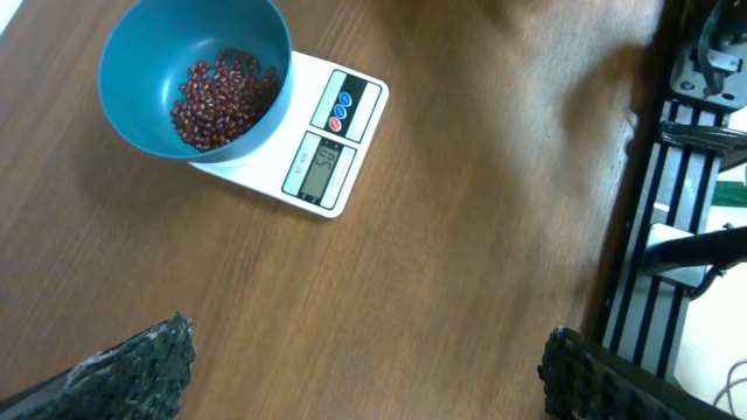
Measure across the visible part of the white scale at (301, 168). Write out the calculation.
True size: about 15.3 cm
Edges: (265, 193), (317, 58)
Apparent size = sqrt((317 - 265)^2 + (193 - 58)^2) = 145 px
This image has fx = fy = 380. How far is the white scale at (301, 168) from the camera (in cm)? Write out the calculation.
Distance from the camera = focal length * true size / apparent size = 380 * 15.3 / 145 = 40.1 cm
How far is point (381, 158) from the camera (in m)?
0.393
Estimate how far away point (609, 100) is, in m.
0.391
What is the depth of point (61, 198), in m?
0.410
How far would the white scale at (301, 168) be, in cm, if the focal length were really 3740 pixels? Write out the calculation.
Distance from the camera = focal length * true size / apparent size = 3740 * 15.3 / 145 = 394.6 cm
